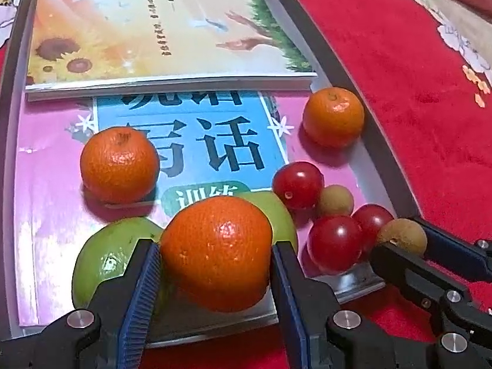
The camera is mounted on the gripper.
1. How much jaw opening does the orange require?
Around 37 mm, I'd say.
